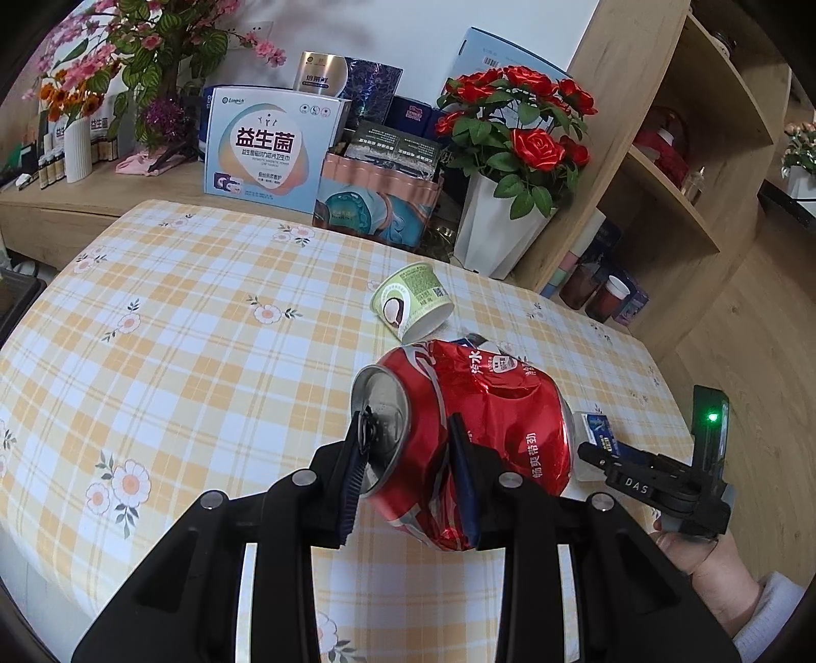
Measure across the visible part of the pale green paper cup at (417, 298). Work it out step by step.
Actual size ≈ 7.3 cm
Edges: (386, 325), (439, 280)
Size in the image = √((439 − 386)² + (325 − 280)²) = 70 px
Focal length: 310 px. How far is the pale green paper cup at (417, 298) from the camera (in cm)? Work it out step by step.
Distance = focal length × actual size / size in the image = 310 × 7.3 / 70 = 32.3 cm
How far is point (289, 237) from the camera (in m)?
0.434
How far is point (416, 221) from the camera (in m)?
0.492
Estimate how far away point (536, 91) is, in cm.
30.8
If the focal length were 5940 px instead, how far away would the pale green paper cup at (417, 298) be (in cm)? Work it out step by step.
Distance = focal length × actual size / size in the image = 5940 × 7.3 / 70 = 619.5 cm
